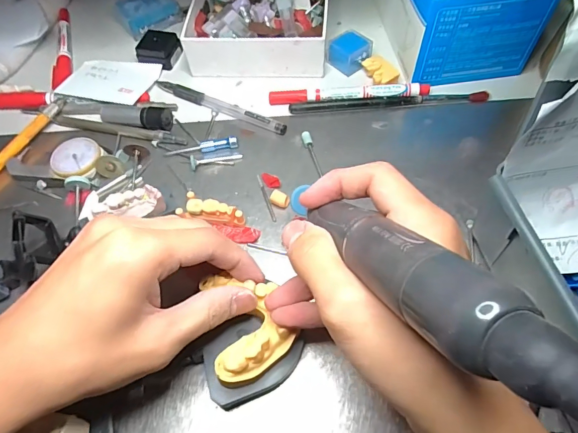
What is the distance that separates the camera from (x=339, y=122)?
332mm

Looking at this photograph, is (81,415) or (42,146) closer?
(81,415)

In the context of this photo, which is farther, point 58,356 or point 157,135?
point 157,135

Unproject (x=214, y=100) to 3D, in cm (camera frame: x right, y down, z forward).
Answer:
(-6.6, -10.2, 35.1)

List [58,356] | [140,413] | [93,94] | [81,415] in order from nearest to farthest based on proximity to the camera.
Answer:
[58,356]
[81,415]
[140,413]
[93,94]

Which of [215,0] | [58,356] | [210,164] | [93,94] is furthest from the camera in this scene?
[215,0]

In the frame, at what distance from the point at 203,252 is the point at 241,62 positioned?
0.224 metres

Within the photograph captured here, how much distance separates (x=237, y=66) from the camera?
36.0 centimetres

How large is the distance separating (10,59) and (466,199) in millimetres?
433

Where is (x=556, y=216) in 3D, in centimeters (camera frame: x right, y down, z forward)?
(16.3, 0.0, 24.3)

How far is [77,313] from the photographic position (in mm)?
161

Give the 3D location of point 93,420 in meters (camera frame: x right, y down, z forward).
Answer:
(-0.100, 0.104, 0.204)

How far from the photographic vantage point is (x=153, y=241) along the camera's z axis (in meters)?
0.174

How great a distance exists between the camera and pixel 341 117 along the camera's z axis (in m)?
0.335

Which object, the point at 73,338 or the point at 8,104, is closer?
the point at 73,338

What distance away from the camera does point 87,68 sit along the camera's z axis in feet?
1.241

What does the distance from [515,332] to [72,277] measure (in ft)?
0.526

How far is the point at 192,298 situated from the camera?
0.654 feet

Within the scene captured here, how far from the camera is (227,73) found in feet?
1.212

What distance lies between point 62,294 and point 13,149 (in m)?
0.226

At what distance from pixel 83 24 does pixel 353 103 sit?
31.3cm

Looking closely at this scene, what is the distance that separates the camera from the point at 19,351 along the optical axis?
155mm

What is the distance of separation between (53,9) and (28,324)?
0.406 metres
